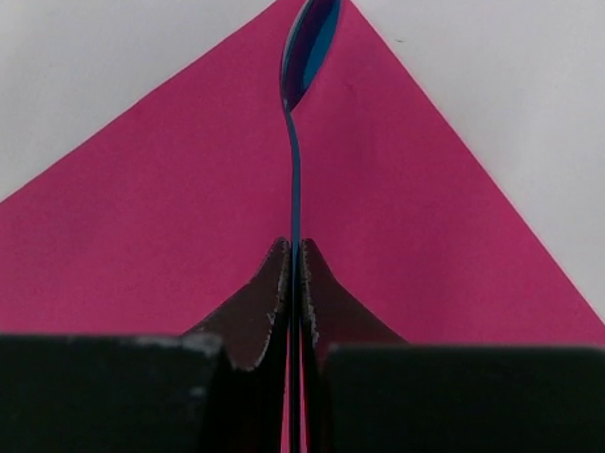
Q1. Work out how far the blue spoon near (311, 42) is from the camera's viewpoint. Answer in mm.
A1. 201

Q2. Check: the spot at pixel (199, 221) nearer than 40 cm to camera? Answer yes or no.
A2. yes

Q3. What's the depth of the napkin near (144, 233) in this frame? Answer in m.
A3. 0.212

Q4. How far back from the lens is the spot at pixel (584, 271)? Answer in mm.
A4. 192

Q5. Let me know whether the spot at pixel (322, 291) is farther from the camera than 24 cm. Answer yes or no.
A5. no

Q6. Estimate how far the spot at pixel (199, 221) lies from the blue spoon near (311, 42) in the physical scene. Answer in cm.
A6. 8.5

